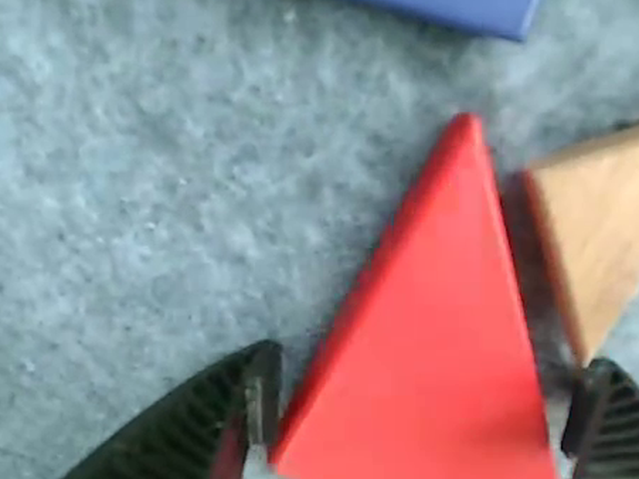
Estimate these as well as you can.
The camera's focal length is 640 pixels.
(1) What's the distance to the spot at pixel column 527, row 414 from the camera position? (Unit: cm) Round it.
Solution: 11
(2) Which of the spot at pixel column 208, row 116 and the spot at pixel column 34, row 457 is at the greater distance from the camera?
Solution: spot at pixel column 34, row 457
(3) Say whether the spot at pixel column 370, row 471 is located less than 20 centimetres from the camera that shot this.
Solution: yes
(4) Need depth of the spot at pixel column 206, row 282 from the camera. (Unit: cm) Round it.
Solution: 11
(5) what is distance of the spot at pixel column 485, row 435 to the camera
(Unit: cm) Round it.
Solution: 11
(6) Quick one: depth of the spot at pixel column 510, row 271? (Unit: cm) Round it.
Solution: 10
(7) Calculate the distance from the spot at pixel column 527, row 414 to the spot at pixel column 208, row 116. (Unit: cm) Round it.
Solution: 7
